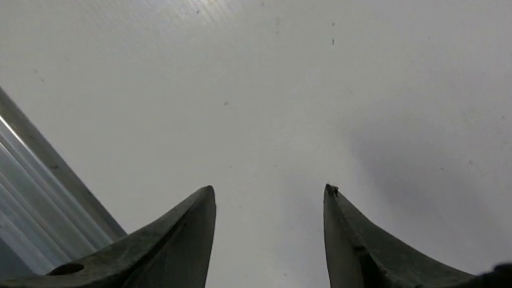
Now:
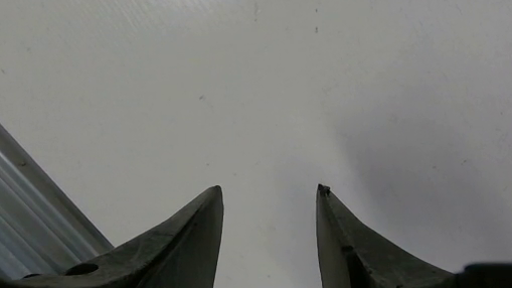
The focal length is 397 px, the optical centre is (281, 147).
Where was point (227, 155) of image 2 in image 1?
[248, 158]
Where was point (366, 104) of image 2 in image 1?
[378, 109]
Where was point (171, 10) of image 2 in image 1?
[200, 24]
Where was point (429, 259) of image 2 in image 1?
[437, 257]
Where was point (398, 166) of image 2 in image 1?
[408, 168]
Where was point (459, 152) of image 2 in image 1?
[464, 154]
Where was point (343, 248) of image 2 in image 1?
on the gripper
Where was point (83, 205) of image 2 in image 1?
[111, 206]
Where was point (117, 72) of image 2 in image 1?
[148, 80]
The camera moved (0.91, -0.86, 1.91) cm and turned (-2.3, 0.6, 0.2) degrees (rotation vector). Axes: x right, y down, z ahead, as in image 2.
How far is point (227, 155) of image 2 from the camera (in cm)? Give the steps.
Same point in image 1: (248, 158)
Lens distortion: small
Without the rotation = (248, 158) rotated by (2.3, -0.6, -0.2) degrees = (244, 142)
Shift in x = 244 - 227 = 17 px
Pixels from centre = 244 - 281 = -37 px
Depth = (focal length · move right - pixels from centre · move ahead) / shift = (397 · 0.91 - (-37) · 1.91) / 17 = (361.27 - (-70.67)) / 17 = 431.94 / 17 = 25.4 cm
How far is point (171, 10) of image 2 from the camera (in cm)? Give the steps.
Same point in image 1: (200, 24)
Lens distortion: small
Without the rotation = (200, 24) rotated by (2.3, -0.6, -0.2) degrees = (194, 6)
Shift in x = 194 - 171 = 23 px
Pixels from centre = 194 - 281 = -87 px
Depth = (focal length · move right - pixels from centre · move ahead) / shift = (397 · 0.91 - (-87) · 1.91) / 23 = (361.27 - (-166.17)) / 23 = 527.44 / 23 = 22.9 cm
